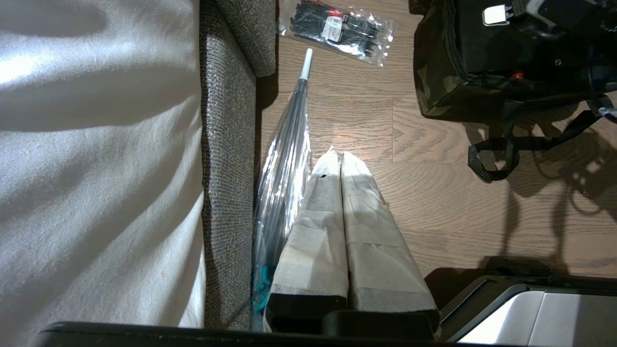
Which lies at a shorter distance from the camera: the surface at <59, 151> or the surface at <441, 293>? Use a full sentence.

Between the surface at <59, 151> and the surface at <441, 293>, the one that comes first in depth is the surface at <59, 151>.

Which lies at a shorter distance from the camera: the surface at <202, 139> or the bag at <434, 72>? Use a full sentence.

Between the surface at <202, 139> and the bag at <434, 72>, the one that comes first in depth is the surface at <202, 139>.

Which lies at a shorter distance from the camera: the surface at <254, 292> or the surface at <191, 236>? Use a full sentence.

Between the surface at <254, 292> and the surface at <191, 236>, the one that comes first in depth is the surface at <191, 236>.

